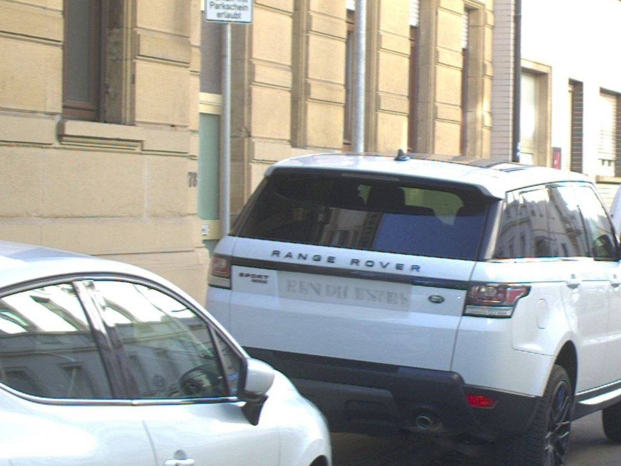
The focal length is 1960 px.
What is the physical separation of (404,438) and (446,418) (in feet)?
0.95

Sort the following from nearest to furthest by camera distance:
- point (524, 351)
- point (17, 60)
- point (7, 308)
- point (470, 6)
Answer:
point (7, 308) → point (524, 351) → point (17, 60) → point (470, 6)

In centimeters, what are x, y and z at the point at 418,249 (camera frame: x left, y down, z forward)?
(-55, 8, 995)

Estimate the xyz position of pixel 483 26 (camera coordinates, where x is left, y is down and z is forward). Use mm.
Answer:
(-2296, -2716, 25915)

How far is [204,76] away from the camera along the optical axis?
50.0 ft

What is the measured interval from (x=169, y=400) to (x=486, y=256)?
3.80 metres

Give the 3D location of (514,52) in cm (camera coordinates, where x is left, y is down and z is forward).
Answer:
(-275, -241, 2632)

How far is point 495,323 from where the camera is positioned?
990cm

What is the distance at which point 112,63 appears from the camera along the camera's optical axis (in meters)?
14.0

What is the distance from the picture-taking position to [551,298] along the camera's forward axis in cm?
1035

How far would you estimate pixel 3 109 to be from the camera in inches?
478

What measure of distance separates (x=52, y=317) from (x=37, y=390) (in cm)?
35

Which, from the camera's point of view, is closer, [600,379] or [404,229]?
[404,229]

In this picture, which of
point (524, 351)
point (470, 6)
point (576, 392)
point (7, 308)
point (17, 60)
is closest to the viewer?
point (7, 308)

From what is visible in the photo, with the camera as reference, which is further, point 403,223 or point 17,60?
point 17,60

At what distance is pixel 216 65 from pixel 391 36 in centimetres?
608

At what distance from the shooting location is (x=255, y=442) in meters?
6.77

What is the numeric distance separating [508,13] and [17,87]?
14.7m

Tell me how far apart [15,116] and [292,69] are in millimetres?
5561

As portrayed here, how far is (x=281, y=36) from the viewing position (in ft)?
56.8

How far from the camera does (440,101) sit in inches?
940

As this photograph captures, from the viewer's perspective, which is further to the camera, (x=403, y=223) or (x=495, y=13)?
(x=495, y=13)

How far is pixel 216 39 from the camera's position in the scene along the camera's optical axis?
16.0 metres
